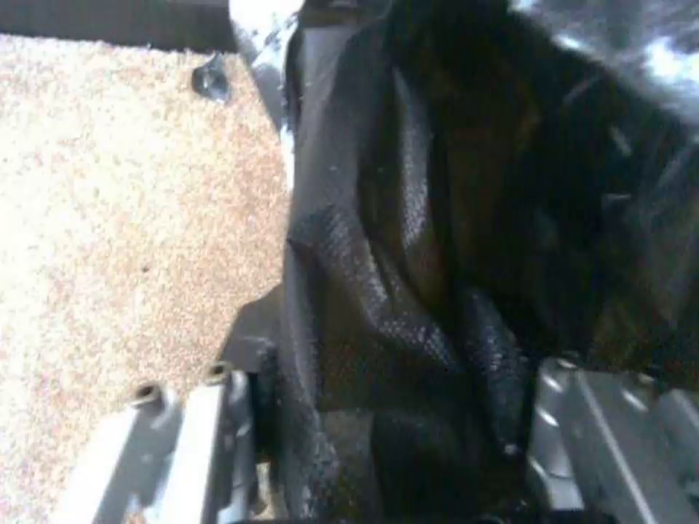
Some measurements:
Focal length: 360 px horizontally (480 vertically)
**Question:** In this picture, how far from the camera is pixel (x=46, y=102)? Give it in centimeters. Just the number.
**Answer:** 36.6

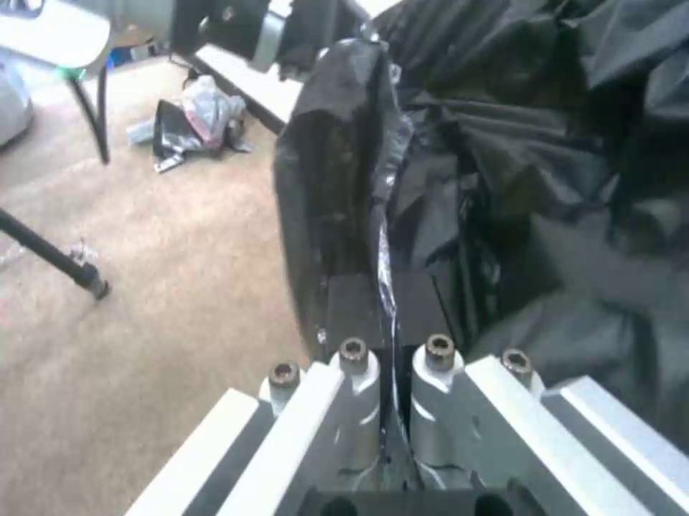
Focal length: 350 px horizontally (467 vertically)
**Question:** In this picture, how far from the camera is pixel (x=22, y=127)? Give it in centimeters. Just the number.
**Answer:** 120.6

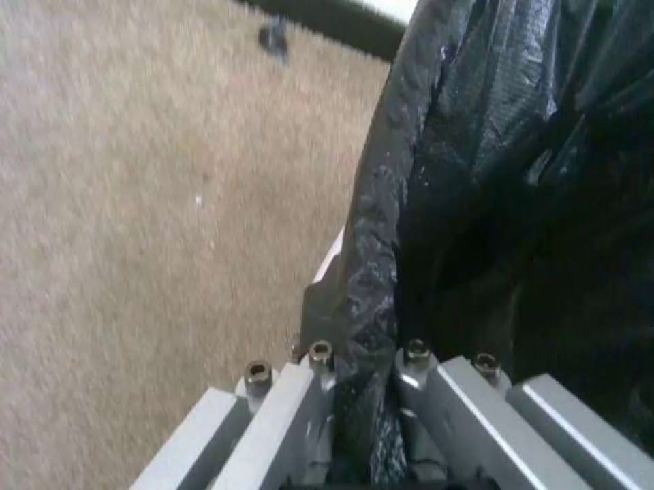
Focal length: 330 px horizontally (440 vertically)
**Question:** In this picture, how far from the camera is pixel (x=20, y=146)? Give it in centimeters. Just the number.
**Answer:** 31.9

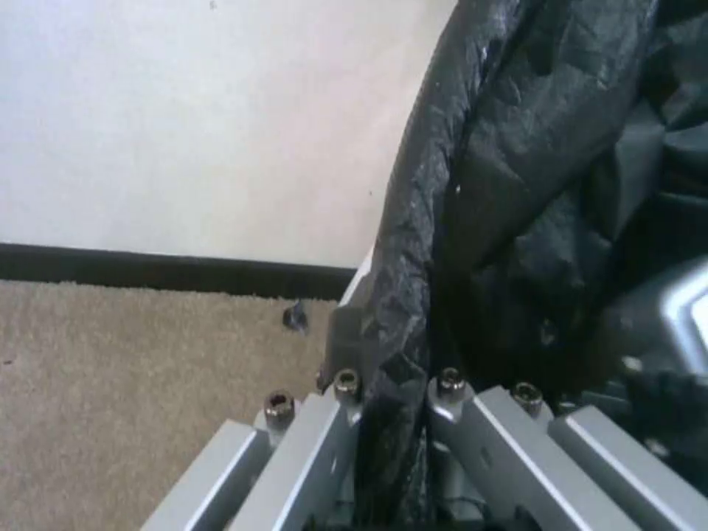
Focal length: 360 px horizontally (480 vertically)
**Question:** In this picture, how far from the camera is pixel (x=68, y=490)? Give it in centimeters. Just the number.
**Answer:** 41.1

